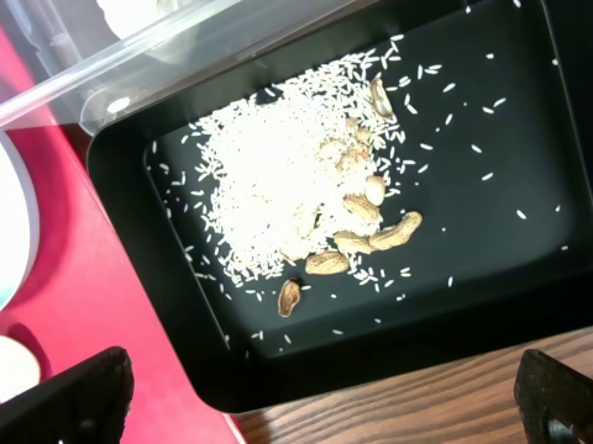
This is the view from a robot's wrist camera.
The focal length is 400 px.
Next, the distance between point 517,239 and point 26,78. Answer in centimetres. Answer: Around 31.6 cm.
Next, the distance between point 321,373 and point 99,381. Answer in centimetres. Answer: Around 18.7 cm.
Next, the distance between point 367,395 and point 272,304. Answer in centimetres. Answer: Around 9.3 cm.
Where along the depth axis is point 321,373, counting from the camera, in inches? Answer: 9.9 in or so.
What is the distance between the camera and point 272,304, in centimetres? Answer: About 26.7 cm.
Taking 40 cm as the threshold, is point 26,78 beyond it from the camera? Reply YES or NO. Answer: NO
